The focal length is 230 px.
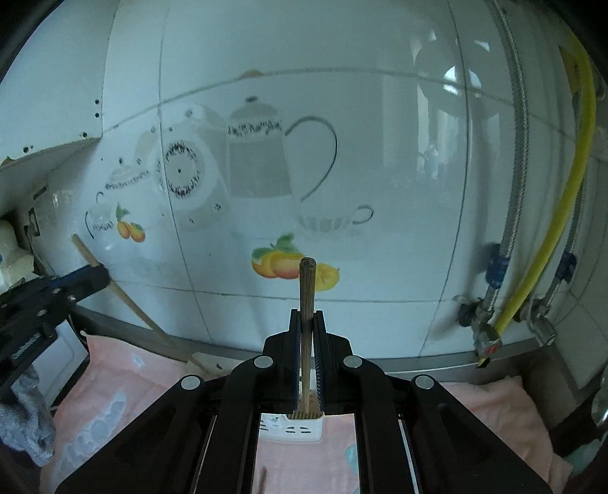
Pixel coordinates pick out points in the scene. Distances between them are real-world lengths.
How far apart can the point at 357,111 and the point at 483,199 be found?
161 mm

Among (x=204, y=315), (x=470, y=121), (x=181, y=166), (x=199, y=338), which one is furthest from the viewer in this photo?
(x=199, y=338)

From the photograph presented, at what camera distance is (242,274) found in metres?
0.275

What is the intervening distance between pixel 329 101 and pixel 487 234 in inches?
8.73

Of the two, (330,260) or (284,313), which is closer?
(330,260)

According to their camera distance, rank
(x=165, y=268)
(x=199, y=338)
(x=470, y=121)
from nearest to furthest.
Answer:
1. (x=470, y=121)
2. (x=165, y=268)
3. (x=199, y=338)

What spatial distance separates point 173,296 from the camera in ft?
1.032

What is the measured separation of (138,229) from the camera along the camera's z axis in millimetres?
267

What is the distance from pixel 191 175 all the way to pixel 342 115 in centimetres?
16.9

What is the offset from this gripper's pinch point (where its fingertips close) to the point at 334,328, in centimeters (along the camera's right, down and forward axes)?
(3.9, 5.5, 16.5)

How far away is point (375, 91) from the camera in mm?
164

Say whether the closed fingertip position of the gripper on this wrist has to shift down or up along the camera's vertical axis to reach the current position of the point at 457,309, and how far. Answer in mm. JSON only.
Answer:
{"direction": "down", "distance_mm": 32}

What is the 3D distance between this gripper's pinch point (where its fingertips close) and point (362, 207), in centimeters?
13.6

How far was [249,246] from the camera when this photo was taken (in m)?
0.255

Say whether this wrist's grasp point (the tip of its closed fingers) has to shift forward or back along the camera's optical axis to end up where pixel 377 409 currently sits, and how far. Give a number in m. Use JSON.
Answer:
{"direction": "back", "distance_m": 0.078}

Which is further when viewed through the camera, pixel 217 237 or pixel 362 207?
pixel 217 237

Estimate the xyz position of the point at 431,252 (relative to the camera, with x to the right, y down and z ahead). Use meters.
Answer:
(0.140, -0.007, 0.228)

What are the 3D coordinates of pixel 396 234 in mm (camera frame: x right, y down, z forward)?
(95, -25, 226)

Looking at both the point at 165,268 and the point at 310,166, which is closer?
the point at 310,166

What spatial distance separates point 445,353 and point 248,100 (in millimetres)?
425

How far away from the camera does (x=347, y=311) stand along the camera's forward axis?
279 mm

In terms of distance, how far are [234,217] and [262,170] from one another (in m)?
0.060

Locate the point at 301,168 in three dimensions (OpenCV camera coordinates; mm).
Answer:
(-1, -85, 209)

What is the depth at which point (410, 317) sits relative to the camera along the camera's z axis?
0.272m

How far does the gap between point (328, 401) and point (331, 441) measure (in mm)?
341

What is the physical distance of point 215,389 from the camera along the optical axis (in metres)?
0.066

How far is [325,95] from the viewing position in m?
0.173
